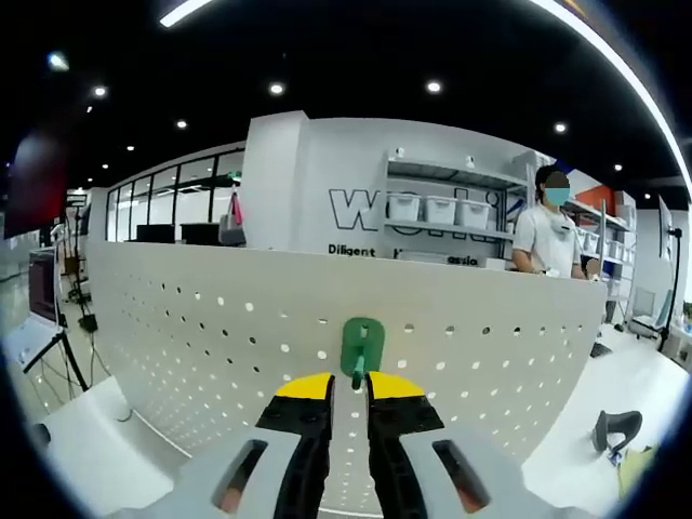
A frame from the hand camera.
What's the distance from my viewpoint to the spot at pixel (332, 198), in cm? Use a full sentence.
In this image, the depth of the spot at pixel (332, 198) is roughly 251.7 cm.
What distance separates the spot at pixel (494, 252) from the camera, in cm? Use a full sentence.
In camera coordinates, the spot at pixel (494, 252) has a depth of 229.2 cm.
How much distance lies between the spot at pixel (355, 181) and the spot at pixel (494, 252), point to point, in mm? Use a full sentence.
Measured in 3D, the distance from the spot at pixel (355, 181) to the spot at pixel (494, 252) is 1830 mm.
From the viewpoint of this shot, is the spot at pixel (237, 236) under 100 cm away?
Nope.
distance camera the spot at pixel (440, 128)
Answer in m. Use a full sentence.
The spot at pixel (440, 128) lies at roughly 2.256 m from the camera.
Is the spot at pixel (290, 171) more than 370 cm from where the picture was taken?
Nope.
